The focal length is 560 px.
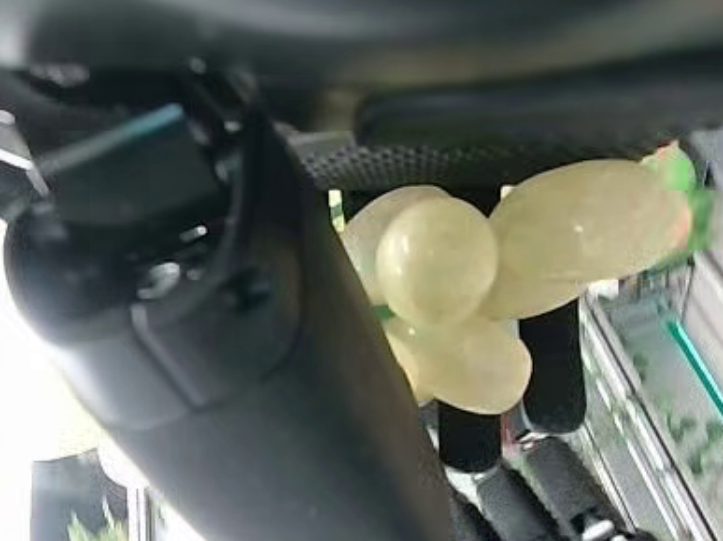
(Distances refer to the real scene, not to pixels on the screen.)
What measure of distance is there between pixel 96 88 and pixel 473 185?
0.074 metres

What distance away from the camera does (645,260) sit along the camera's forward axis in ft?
0.310

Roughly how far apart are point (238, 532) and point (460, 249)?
54 millimetres

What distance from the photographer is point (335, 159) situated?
9.8cm

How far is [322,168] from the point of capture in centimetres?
10.0

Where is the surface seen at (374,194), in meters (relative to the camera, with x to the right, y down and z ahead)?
(0.002, -0.014, 0.111)

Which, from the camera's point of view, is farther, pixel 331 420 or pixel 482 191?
pixel 482 191

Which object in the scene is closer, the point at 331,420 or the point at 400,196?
the point at 331,420

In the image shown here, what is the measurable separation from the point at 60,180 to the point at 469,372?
0.077 m

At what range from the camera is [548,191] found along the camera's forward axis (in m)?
0.094

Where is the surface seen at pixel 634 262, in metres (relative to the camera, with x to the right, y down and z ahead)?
(0.046, -0.001, 0.094)

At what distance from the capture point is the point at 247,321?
51 millimetres

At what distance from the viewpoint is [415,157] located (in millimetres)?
96

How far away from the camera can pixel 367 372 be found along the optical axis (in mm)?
63

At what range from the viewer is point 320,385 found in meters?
0.057

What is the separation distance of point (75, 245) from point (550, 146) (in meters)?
0.066

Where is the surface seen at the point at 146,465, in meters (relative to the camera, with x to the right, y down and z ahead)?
(-0.023, 0.021, 0.058)

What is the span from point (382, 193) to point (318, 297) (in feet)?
0.189

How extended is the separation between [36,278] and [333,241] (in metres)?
0.028

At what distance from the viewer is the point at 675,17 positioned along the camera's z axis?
1.87 inches

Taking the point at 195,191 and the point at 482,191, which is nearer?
the point at 195,191
